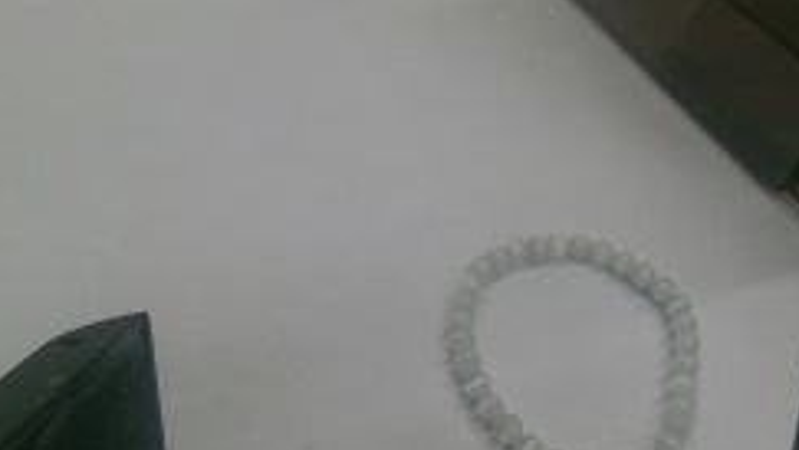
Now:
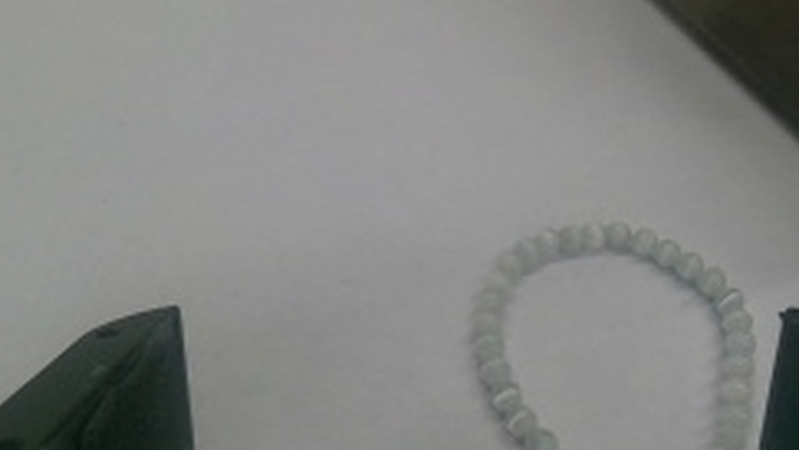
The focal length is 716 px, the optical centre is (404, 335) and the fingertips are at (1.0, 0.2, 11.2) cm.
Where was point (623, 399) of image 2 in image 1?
[581, 390]
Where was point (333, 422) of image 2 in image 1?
[316, 407]
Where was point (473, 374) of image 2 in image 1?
[446, 366]
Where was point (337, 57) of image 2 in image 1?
[322, 80]
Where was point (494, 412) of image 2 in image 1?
[465, 399]
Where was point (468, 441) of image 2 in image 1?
[440, 425]
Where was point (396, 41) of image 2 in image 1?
[378, 67]
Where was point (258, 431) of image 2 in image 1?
[243, 416]
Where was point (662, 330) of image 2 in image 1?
[618, 330]
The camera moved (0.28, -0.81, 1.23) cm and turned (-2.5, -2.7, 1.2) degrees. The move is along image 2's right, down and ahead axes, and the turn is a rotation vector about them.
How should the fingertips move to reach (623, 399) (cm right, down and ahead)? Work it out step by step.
In image 1: (581, 390)
Lens distortion: small
Corrected for the turn = (581, 390) rotated by (2.5, 2.7, -1.2) degrees = (618, 355)
Parallax in y = 355 − 399 = -44 px
Pixels from centre = 355 − 335 = 20 px
Depth = (focal length × move down − pixels from centre × move ahead) ÷ parallax = (716 × (-0.81) − 20 × 1.23) ÷ (-44) = (-579.96 − 24.6) ÷ (-44) = -604.56 ÷ (-44) = 13.7 cm
Right of the camera = (x − centre x) × depth ÷ focal length = (623 − 404) × 13.7 ÷ 716 = 4.2 cm
Down from the camera = (y − centre y) × depth ÷ focal length = (399 − 335) × 13.7 ÷ 716 = 1.2 cm
From the fingertips = (right, down, depth) − fingertips = (4.2, 1.2, 13.7) − (1.0, 0.2, 11.2) = (3.2, 1.0, 2.5) cm
If I closed now, would that point be between the fingertips? no
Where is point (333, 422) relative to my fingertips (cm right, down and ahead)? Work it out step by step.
In image 1: (316, 407)
Lens distortion: small
Corrected for the turn = (316, 407) rotated by (2.5, 2.7, -1.2) degrees = (352, 377)
Parallax in y = 377 − 422 = -45 px
Pixels from centre = 377 − 335 = 42 px
Depth = (focal length × move down − pixels from centre × move ahead) ÷ parallax = (716 × (-0.81) − 42 × 1.23) ÷ (-45) = (-579.96 − 51.66) ÷ (-45) = -631.62 ÷ (-45) = 14.0 cm
Right of the camera = (x − centre x) × depth ÷ focal length = (333 − 404) × 14.0 ÷ 716 = -1.4 cm
Down from the camera = (y − centre y) × depth ÷ focal length = (422 − 335) × 14.0 ÷ 716 = 1.7 cm
From the fingertips = (right, down, depth) − fingertips = (-1.4, 1.7, 14.0) − (1.0, 0.2, 11.2) = (-2.4, 1.5, 2.8) cm
If I closed now, would that point be between the fingertips? no
